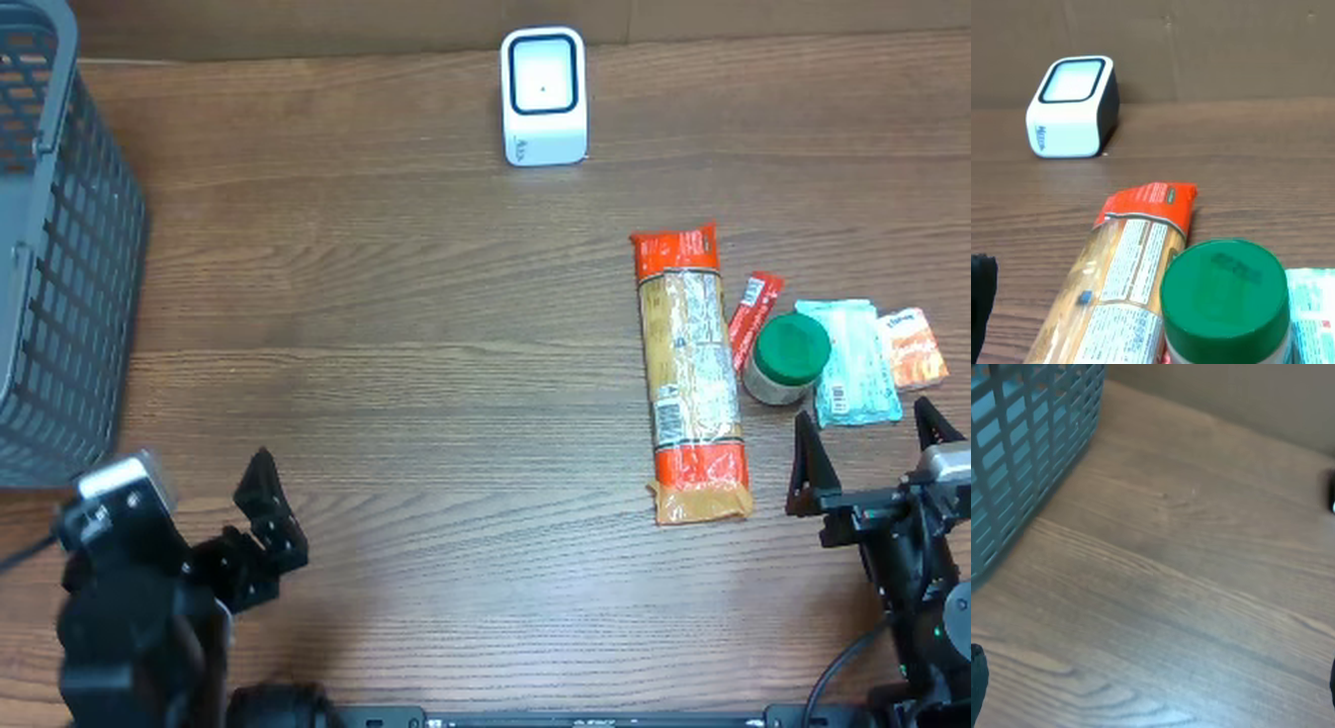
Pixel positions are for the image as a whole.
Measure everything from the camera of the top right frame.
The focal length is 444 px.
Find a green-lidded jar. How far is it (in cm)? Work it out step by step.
Location: (1225, 297)
Edges: (1161, 302), (1289, 302)
Apparent span = 1289 - 1161 = 128 px
Physical span: about 6.2 cm
Depth = focal length * physical span / apparent span = 444 * 6.2 / 128 = 21.5 cm
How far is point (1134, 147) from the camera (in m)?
0.537
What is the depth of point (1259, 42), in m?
0.595
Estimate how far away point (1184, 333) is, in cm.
20.1
